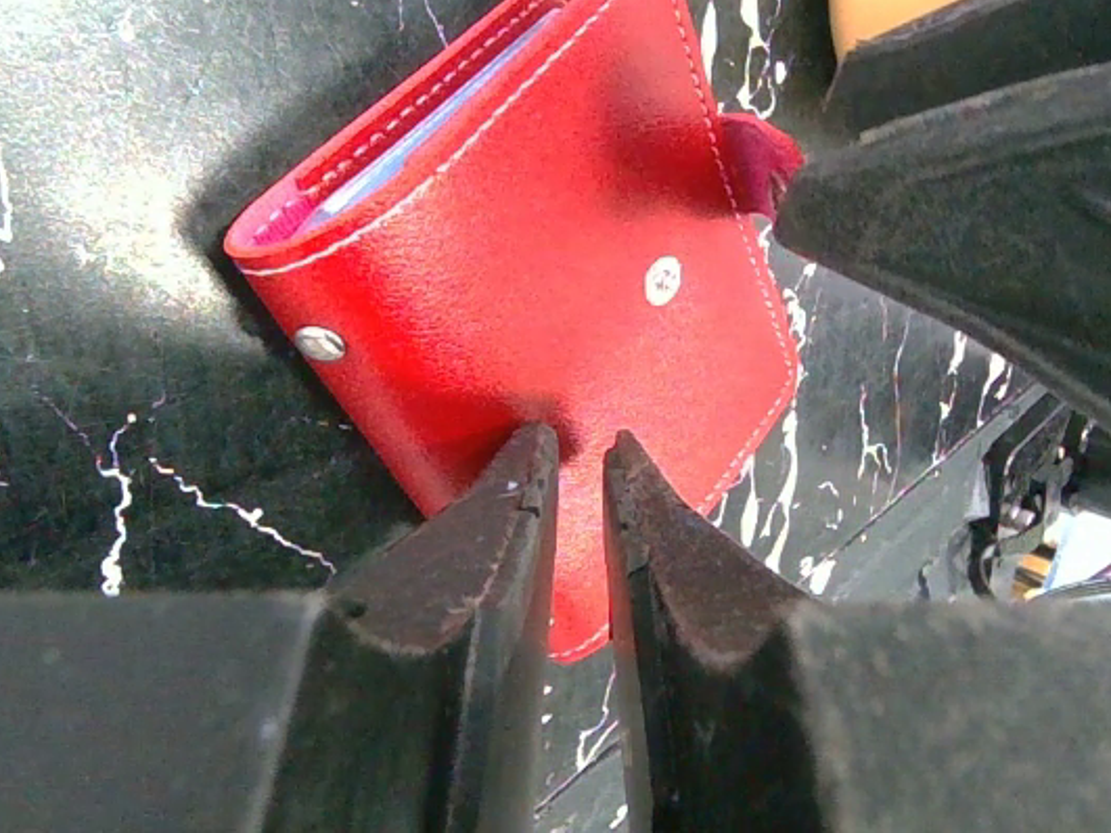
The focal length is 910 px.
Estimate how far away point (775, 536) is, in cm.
24.5
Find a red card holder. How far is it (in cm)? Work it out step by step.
Location: (534, 287)
Opposite edges: (384, 457), (783, 138)
Apparent size = √((783 − 384)² + (457 − 138)²) = 511 px
True size ≈ 8.3 cm
Depth = focal length × true size ÷ apparent size = 910 × 8.3 ÷ 511 = 14.8 cm
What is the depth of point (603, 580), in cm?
17.1
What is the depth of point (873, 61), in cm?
13.2
